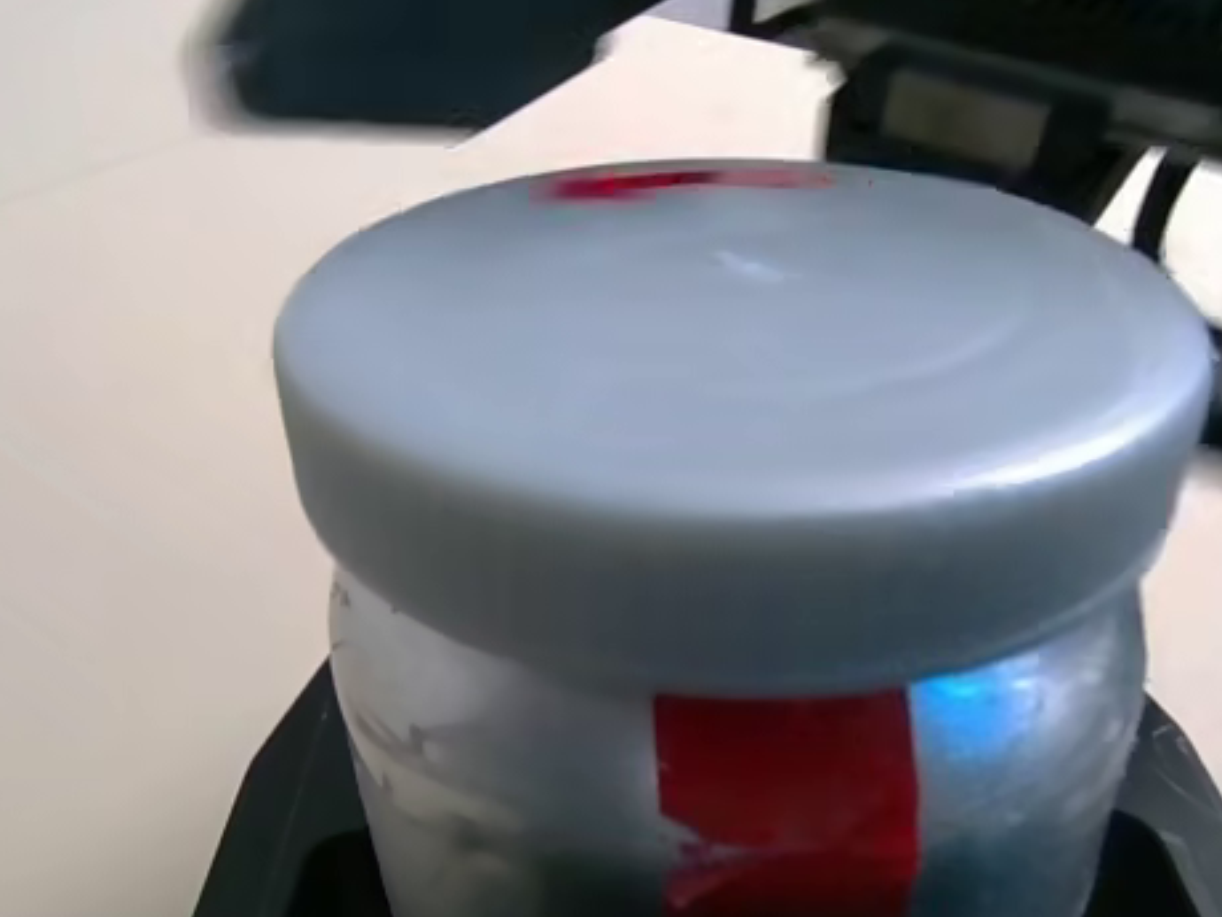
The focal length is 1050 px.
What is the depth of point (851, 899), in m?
0.066
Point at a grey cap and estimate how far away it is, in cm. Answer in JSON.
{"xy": [763, 429], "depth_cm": 5.9}
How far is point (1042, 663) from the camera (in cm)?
6.7
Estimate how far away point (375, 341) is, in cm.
6.8
